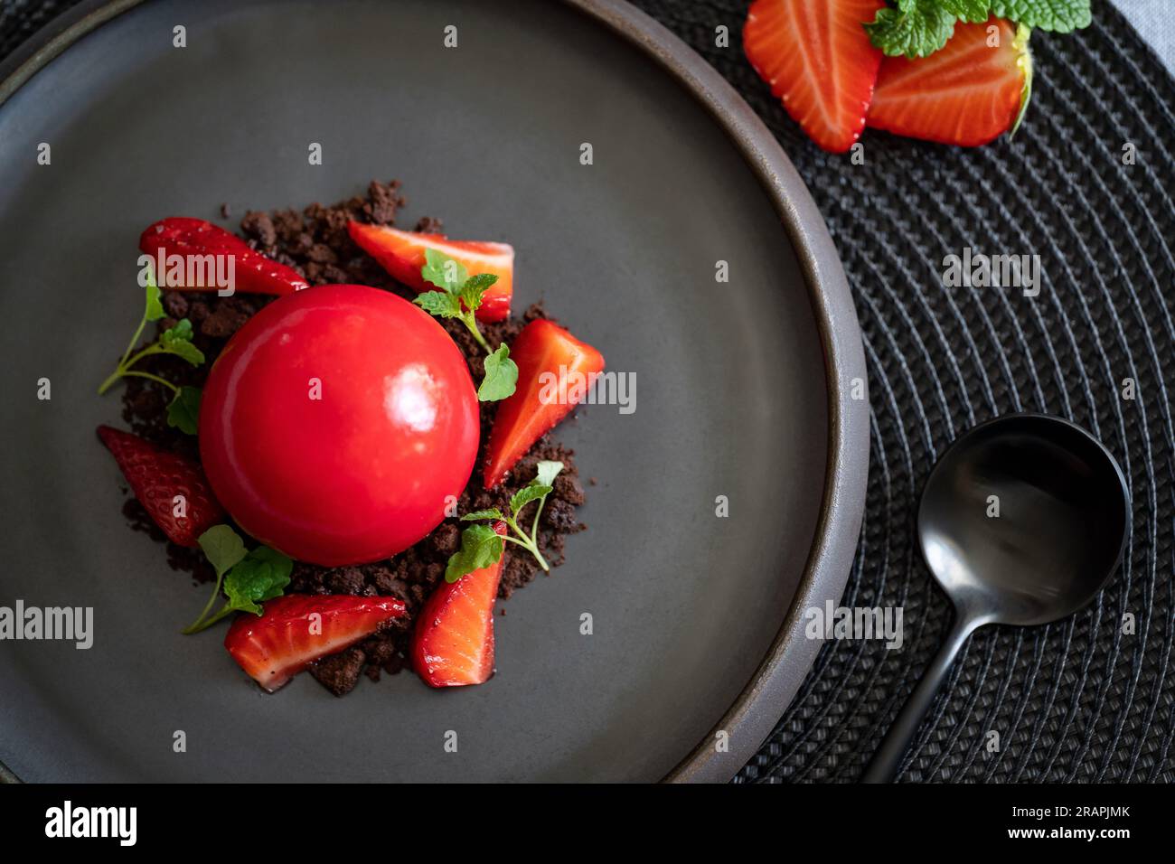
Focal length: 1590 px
Q: Confirm or deny: the spherical red dessert is wider than 1.4 inches.
A: yep
Q: The black spoon — depth (inches)? No need to be exact. Use a full sentence.
A: The camera is separated from the black spoon by 15 inches.
Q: How far does the strawberry slice located at <302, 632> lie from the point of view of this shot (inches)? No need to be exact. Use a full sentence.
A: From the look of it, the strawberry slice located at <302, 632> is 15 inches from the camera.
Q: What does the mint sprig located at <165, 347> measure across (inches)? No need to be exact. Use a full sentence.
A: The breadth of the mint sprig located at <165, 347> is about 1 inch.
